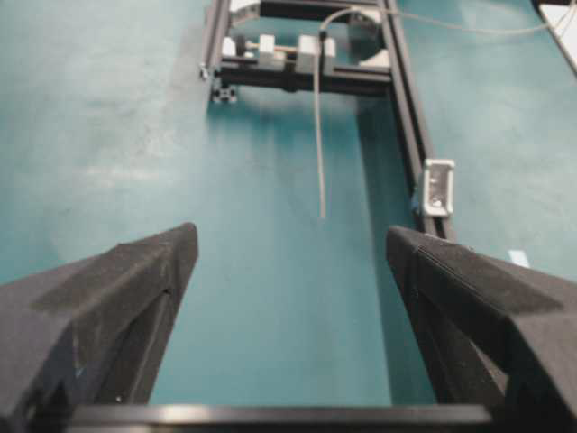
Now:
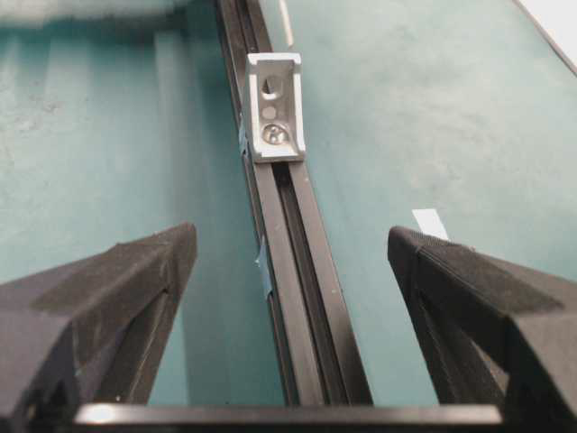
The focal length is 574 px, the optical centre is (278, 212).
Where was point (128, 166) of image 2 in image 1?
[343, 209]
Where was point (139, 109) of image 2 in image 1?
[346, 176]
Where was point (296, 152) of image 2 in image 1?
[446, 212]
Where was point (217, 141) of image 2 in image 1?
[393, 199]
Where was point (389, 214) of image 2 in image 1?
[495, 252]
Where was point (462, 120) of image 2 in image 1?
[547, 197]
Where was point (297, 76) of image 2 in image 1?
[450, 172]
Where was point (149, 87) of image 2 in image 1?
[351, 162]
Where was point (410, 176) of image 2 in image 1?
[510, 230]
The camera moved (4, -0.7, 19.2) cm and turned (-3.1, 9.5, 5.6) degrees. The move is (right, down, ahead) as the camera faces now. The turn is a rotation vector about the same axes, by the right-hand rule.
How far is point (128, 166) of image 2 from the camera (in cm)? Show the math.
Same point in image 1: (343, 209)
Lens distortion: small
With the camera's turn undone = (343, 209) rotated by (3.1, -9.5, -5.6) degrees = (246, 176)
Parallax in x = 246 − 128 = 118 px
Pixels from centre = 246 − 278 = -32 px
Depth = (focal length × move right − pixels from centre × move ahead) / parallax = (574 × 4 − (-32) × 19.2) / 118 = (2296 − (-614.4)) / 118 = 2910.4 / 118 = 24.7 cm
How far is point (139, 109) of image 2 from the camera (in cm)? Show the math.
Same point in image 1: (346, 176)
Lens distortion: small
With the camera's turn undone = (346, 176) rotated by (3.1, -9.5, -5.6) degrees = (245, 143)
Parallax in x = 245 − 139 = 106 px
Pixels from centre = 245 − 278 = -33 px
Depth = (focal length × move right − pixels from centre × move ahead) / parallax = (574 × 4 − (-33) × 19.2) / 106 = (2296 − (-633.6)) / 106 = 2929.6 / 106 = 27.6 cm
